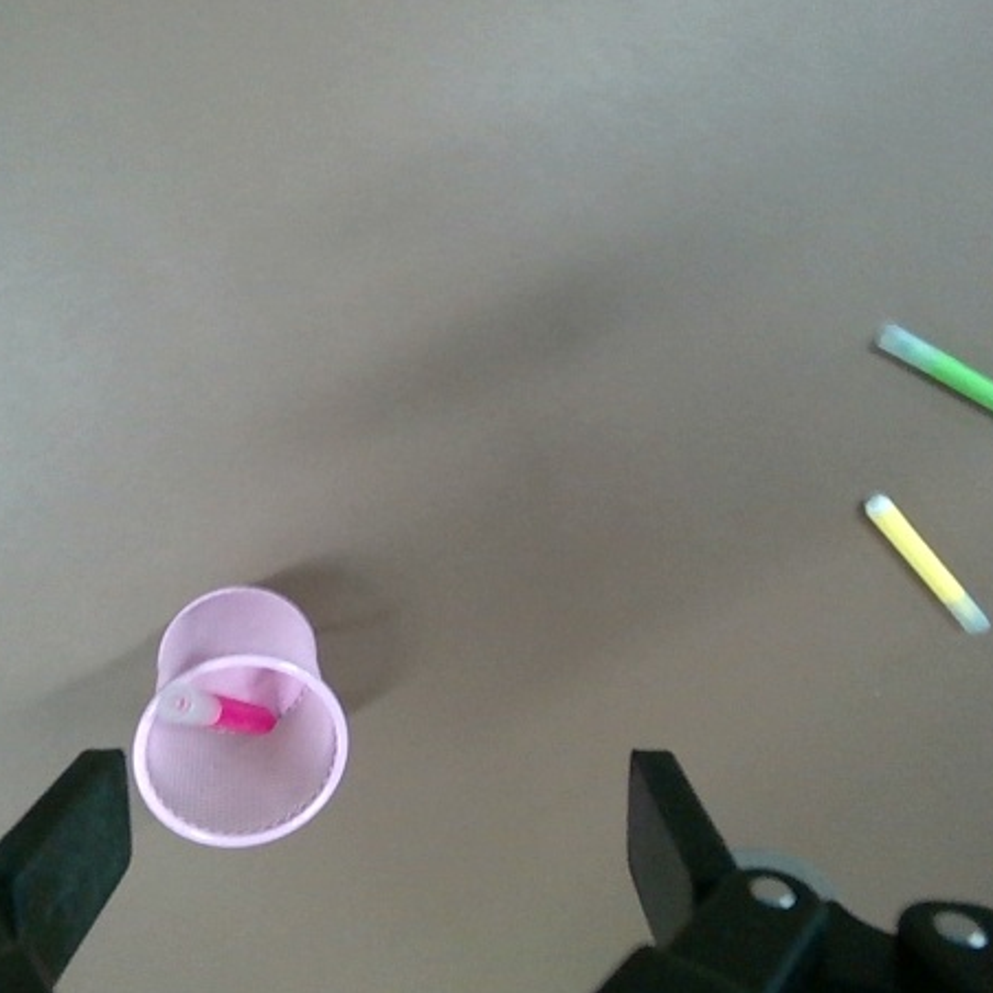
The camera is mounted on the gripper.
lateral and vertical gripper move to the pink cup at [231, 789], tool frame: Left: 87 mm, down: 107 mm.
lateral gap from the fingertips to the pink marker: Left: 91 mm.
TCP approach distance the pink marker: 181 mm.
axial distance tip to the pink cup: 232 mm.
